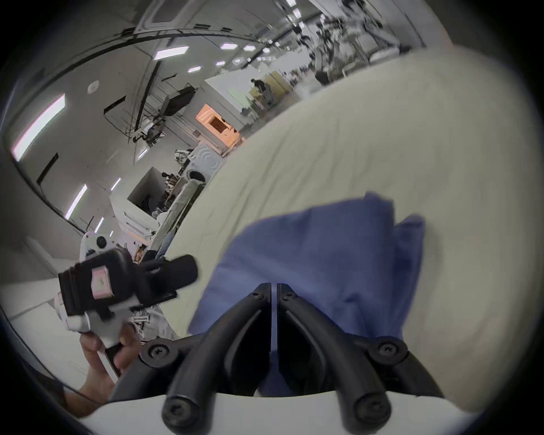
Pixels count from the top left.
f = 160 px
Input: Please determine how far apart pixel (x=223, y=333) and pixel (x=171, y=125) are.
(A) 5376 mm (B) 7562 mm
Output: B
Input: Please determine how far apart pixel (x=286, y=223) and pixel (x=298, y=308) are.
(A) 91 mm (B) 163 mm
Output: B
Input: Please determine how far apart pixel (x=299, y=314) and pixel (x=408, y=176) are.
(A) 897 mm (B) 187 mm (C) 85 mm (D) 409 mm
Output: B
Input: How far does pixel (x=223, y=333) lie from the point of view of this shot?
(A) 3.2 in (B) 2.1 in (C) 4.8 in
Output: B
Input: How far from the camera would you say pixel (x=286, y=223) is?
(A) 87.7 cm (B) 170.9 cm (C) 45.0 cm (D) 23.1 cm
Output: D
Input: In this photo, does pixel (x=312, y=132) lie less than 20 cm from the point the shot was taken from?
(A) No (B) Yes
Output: A
